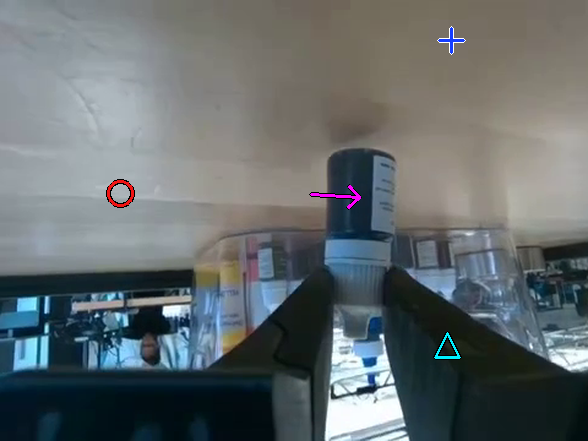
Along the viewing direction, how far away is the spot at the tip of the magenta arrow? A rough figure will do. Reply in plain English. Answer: Roughly 10 cm from the viewpoint.
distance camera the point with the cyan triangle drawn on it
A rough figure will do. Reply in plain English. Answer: That's 6 cm.
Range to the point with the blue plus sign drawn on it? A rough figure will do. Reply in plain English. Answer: Roughly 7 cm from the viewpoint.
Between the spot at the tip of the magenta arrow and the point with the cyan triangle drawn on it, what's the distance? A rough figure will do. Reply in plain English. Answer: Just about 4 cm.
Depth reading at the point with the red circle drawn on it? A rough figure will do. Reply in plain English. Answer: The depth is 14 cm.
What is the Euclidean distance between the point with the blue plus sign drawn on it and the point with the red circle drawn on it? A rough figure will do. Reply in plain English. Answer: Close to 12 cm.
